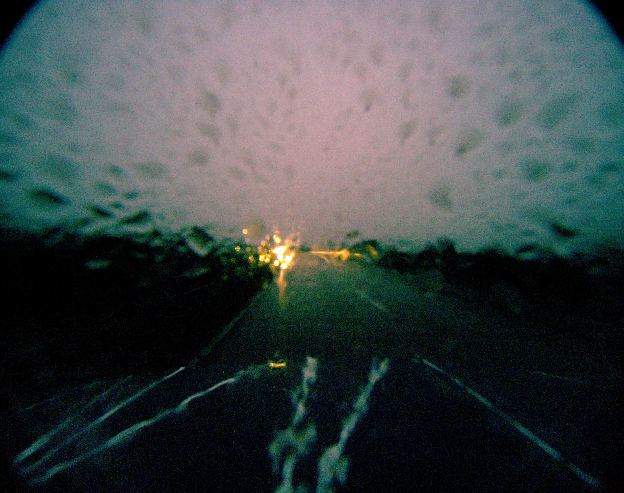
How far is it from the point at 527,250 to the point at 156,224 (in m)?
110

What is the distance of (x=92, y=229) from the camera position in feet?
143

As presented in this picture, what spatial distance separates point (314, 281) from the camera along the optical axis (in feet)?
34.3

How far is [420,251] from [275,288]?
77432mm

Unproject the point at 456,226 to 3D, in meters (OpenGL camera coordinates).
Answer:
(1.60, 0.25, -2.43)

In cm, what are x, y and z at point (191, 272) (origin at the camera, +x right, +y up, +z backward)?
(-1325, -262, -2394)

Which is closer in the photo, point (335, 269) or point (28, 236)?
point (335, 269)

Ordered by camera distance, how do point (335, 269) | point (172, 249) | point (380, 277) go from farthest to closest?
1. point (172, 249)
2. point (335, 269)
3. point (380, 277)

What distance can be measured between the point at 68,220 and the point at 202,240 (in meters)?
21.6

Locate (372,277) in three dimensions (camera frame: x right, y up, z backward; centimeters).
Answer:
(300, -145, -1107)

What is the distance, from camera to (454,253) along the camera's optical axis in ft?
254

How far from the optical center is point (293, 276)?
12.5 metres

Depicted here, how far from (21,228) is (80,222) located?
276 inches

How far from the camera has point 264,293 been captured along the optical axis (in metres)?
8.22

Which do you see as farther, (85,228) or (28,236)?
(85,228)

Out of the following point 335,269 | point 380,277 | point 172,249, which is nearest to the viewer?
point 380,277

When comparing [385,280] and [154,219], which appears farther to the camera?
[154,219]

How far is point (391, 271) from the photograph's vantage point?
13220 millimetres

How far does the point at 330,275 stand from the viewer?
38.0 feet

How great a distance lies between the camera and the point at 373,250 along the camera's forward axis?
6493 cm

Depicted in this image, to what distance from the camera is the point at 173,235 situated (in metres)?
50.5

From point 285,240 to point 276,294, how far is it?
5.24 m

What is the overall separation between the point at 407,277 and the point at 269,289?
658 centimetres
